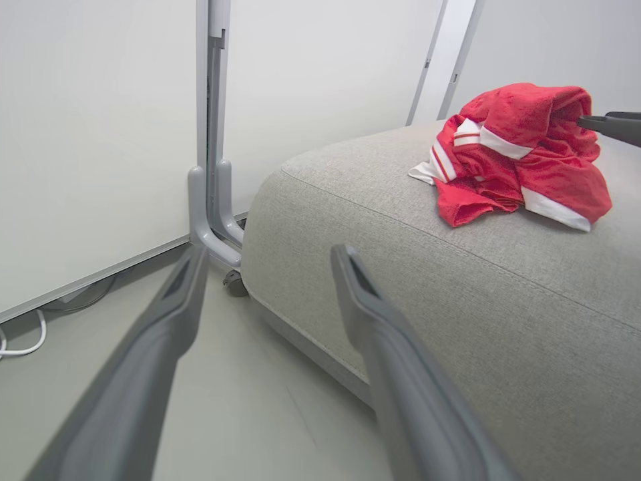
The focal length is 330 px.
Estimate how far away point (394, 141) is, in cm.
57.2
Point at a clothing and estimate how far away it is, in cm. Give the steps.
Location: (512, 154)
Edge pixels: (509, 211), (514, 84)
Apparent size = √((514 - 509)² + (211 - 84)²) = 127 px
Physical size ≈ 13.9 cm
Depth = focal length × physical size / apparent size = 330 × 13.9 / 127 = 36.1 cm
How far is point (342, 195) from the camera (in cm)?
41.6
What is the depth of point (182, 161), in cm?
66.8
